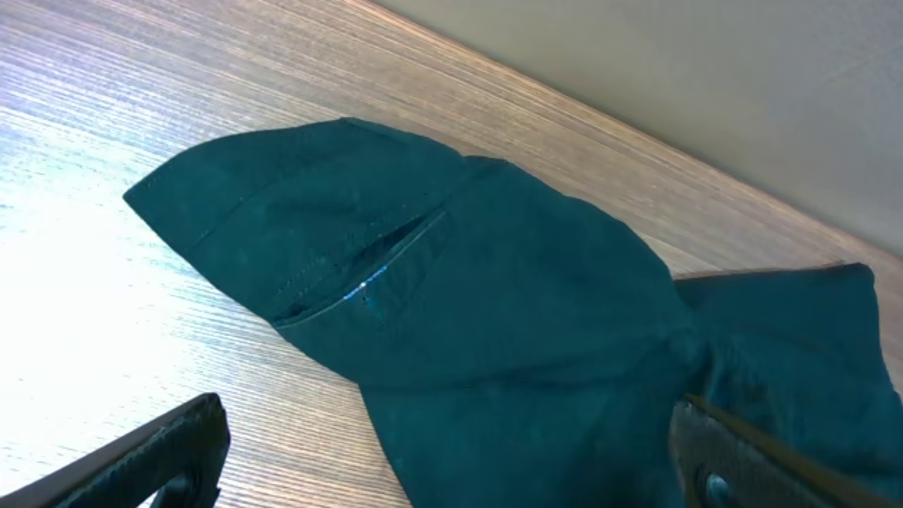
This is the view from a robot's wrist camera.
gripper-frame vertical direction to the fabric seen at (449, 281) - down
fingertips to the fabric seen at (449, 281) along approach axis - 14.0 cm
